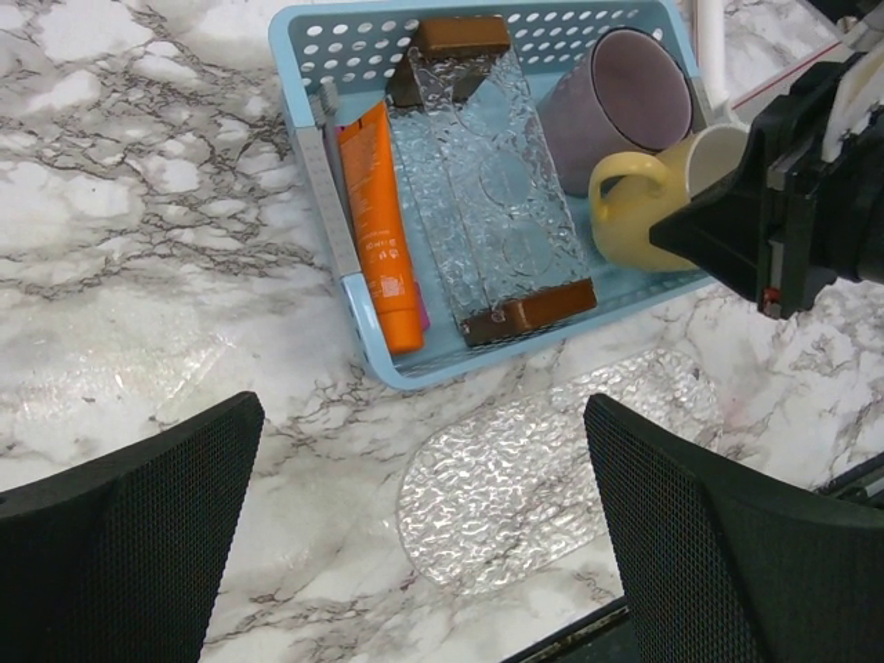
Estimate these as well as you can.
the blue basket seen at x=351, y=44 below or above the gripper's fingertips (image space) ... above
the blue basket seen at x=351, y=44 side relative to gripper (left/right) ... left
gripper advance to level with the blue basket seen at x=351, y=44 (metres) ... 0.257
